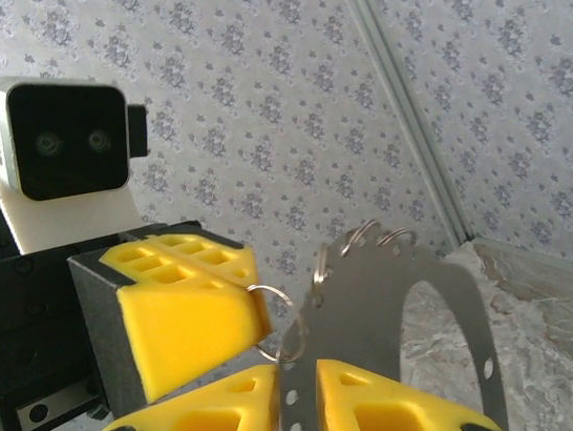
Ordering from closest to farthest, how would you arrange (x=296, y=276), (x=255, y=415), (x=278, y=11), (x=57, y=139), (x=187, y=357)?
(x=255, y=415) → (x=187, y=357) → (x=57, y=139) → (x=278, y=11) → (x=296, y=276)

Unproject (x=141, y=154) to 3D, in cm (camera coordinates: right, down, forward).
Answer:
(-6.6, -2.8, 18.8)

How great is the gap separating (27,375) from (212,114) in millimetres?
611

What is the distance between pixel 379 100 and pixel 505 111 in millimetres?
243

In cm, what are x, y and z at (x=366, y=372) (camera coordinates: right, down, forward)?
(1.6, 3.2, 8.2)

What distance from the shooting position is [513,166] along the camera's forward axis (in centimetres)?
66.0

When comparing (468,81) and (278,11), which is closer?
(468,81)

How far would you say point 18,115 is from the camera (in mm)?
138

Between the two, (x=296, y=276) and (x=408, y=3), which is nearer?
(x=408, y=3)

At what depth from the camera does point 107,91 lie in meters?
0.160

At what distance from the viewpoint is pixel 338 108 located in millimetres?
773

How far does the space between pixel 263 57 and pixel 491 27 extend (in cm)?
35.9

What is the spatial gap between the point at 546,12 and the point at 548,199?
283mm

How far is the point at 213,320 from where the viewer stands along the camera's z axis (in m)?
0.114

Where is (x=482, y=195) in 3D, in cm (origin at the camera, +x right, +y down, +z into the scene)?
(37.2, -3.9, 77.2)

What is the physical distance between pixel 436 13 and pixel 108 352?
2.216 feet

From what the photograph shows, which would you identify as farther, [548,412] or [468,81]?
[468,81]

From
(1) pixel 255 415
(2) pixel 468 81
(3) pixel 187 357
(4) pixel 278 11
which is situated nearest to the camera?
(1) pixel 255 415

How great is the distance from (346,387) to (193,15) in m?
0.719

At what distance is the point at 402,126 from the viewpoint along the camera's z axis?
812 millimetres

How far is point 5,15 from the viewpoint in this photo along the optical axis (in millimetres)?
602

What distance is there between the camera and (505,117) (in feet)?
2.035

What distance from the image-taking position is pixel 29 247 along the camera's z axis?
0.158 m
